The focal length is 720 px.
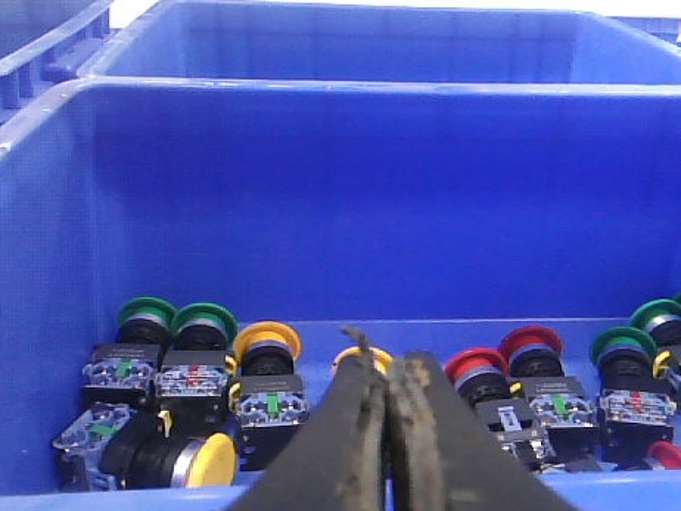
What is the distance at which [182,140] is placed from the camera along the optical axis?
0.417 meters

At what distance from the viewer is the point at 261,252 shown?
0.452 meters

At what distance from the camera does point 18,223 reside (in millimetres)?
315

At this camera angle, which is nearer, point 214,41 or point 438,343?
point 438,343

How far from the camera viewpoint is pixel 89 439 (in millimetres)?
344

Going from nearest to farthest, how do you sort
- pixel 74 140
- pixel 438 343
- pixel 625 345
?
pixel 74 140 → pixel 625 345 → pixel 438 343

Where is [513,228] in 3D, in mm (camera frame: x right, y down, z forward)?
(110, -17, 452)

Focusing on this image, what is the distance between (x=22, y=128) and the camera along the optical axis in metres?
0.330

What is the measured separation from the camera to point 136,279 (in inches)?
17.72

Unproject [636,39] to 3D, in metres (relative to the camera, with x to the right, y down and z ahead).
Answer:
(0.250, -0.184, 0.598)

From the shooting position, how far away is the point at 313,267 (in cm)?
45.8

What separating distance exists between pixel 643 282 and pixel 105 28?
497 mm

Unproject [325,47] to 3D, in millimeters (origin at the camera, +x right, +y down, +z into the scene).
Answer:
(-15, -209, 723)

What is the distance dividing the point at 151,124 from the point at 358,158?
0.119 m

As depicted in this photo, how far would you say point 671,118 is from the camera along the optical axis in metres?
0.423

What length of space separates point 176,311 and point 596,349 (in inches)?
9.82

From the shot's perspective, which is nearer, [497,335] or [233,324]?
[233,324]

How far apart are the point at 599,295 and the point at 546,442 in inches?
6.47

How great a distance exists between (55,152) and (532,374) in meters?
0.271

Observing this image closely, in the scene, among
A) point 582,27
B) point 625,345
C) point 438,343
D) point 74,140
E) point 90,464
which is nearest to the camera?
point 90,464

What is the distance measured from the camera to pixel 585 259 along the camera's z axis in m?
0.464

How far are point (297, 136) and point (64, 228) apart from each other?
0.134 metres

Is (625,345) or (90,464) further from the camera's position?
(625,345)
